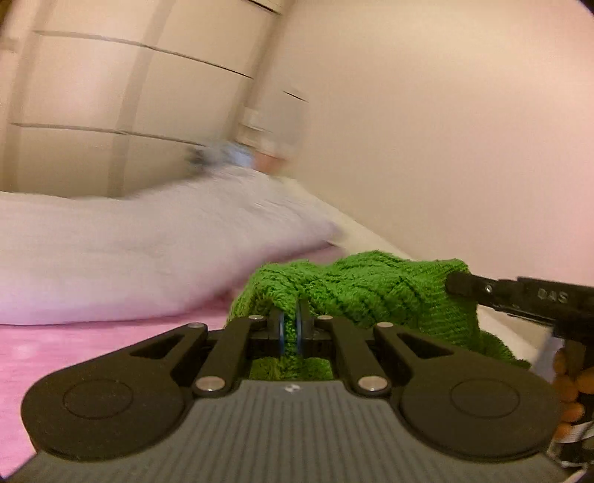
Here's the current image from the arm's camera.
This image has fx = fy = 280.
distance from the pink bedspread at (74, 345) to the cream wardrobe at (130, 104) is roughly 1.54 m
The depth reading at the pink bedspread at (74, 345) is 0.46 m.
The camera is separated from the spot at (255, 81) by 1.83 m.
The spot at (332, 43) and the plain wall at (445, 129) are 0.90 m apart.
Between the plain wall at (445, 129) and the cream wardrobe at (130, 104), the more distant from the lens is the cream wardrobe.
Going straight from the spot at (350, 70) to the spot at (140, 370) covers 1.56 m.
